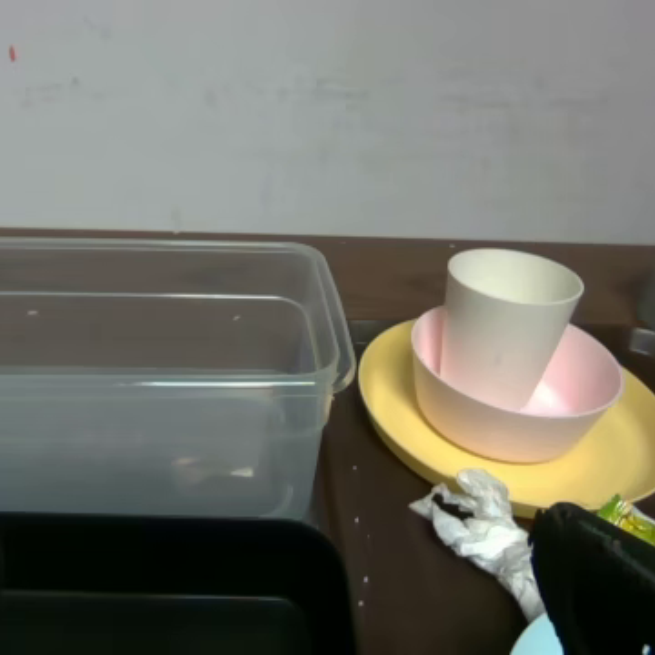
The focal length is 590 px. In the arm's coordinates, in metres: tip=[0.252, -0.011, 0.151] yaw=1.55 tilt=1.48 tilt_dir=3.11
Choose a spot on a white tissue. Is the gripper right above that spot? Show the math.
White tissue: pixel (486, 537)
Spot straight below the gripper: below the image
Gap right in the image ≈ 0.112 m
Gap up in the image ≈ 0.116 m
Image right, in the arm's axes = (cos(yaw), sin(yaw)) = (cos(1.55), sin(1.55)) = (0.021, 1.000)
Image up, in the arm's axes = (-sin(yaw), cos(yaw)) = (-1.000, 0.021)
Move = gap right × image right + gap up × image up = 0.112 × (0.021, 1.000) + 0.116 × (-1.000, 0.021) = (-0.114, 0.114) m
New position = tip + move = (0.252, -0.011) + (-0.114, 0.114) = (0.138, 0.103) m
Length of the move = √((-0.114)² + 0.114²) = 0.161 m
Lined up (within 0.02 m)? 0.161 ≥ 0.02, so no
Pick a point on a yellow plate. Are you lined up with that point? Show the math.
Yellow plate: pixel (624, 457)
Spot straight below the gripper: below the image
Gap right in the image ≈ 0.214 m
Gap up in the image ≈ 0.180 m
Image right, in the arm's axes = (cos(yaw), sin(yaw)) = (cos(1.55), sin(1.55)) = (0.021, 1.000)
Image up, in the arm's axes = (-sin(yaw), cos(yaw)) = (-1.000, 0.021)
Move = gap right × image right + gap up × image up = 0.214 × (0.021, 1.000) + 0.180 × (-1.000, 0.021) = (-0.176, 0.218) m
New position = tip + move = (0.252, -0.011) + (-0.176, 0.218) = (0.076, 0.207) m
Length of the move = √((-0.176)² + 0.218²) = 0.280 m
Lined up (within 0.02 m)? 0.280 ≥ 0.02, so no
